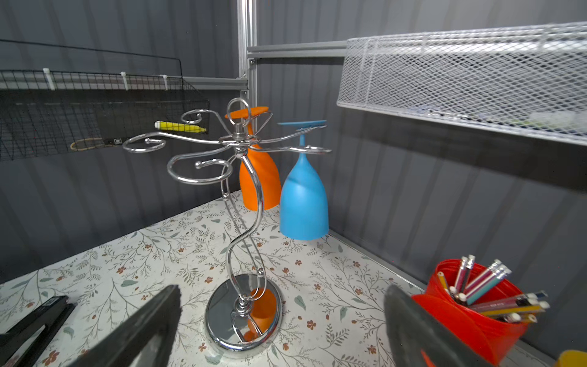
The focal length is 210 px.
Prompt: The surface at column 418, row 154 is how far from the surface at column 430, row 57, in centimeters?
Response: My estimate is 19.8 cm.

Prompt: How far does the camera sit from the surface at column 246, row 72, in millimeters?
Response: It's about 712 mm away.

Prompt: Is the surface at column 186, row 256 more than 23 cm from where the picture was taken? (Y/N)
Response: Y.

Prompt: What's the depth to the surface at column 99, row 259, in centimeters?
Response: The depth is 50.0 cm.

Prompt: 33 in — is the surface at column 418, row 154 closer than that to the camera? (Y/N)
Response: Y.

